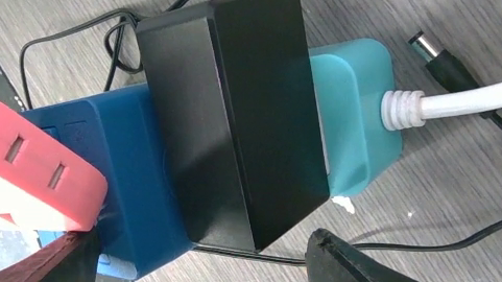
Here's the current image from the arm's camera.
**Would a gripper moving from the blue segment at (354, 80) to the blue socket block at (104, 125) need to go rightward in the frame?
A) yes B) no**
B

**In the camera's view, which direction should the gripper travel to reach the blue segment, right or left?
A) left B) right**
B

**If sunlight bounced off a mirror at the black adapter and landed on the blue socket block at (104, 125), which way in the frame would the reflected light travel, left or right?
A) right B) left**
B

